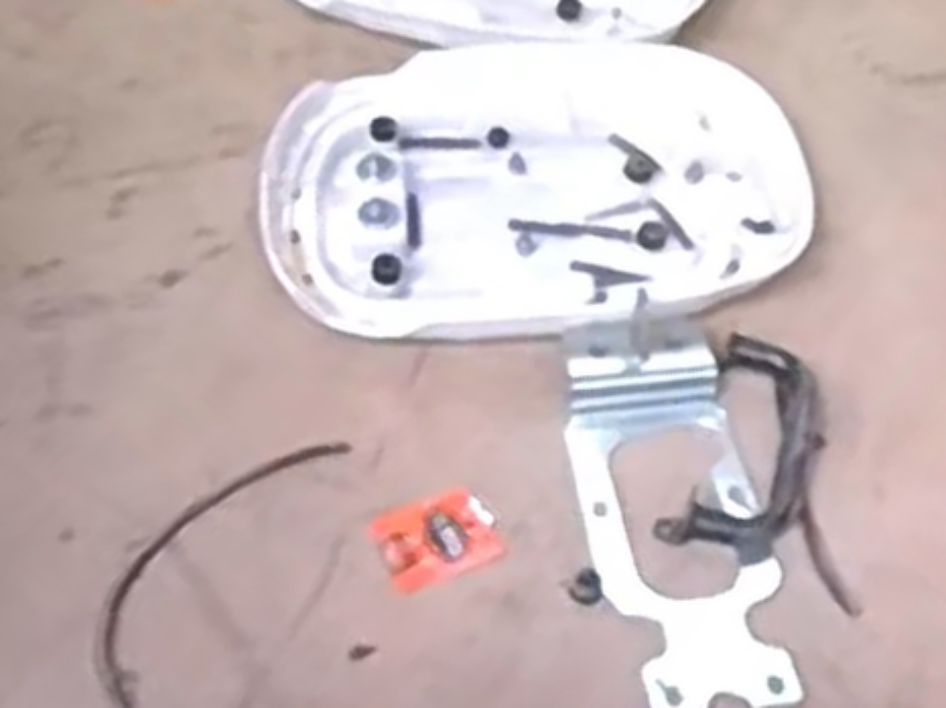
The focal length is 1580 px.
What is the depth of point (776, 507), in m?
0.897
